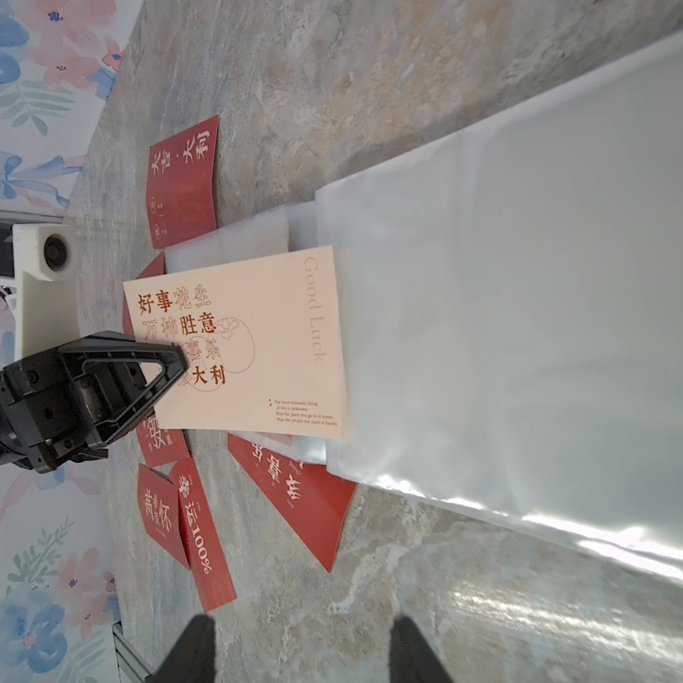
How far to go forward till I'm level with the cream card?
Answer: 17.6 centimeters
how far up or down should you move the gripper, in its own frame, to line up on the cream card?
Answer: 1.0 centimeters up
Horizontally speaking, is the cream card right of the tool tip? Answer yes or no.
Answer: no
